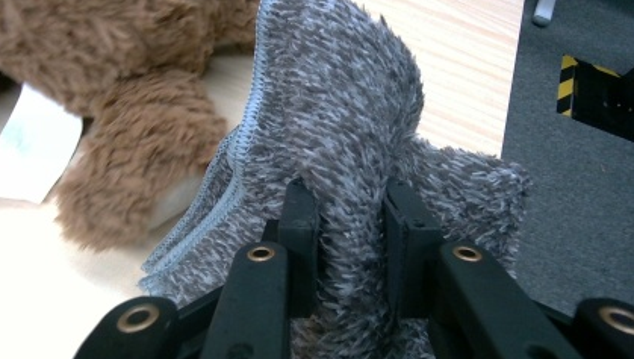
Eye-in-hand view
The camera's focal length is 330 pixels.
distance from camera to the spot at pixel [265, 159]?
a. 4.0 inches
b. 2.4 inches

a

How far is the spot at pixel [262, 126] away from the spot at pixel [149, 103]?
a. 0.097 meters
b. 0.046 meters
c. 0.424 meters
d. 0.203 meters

a

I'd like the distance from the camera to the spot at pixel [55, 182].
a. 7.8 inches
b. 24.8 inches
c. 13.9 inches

a

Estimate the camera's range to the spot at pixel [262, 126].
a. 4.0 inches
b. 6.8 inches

a

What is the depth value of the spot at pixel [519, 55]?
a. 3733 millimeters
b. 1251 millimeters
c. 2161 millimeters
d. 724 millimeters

b

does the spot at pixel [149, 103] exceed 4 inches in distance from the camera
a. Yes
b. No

a

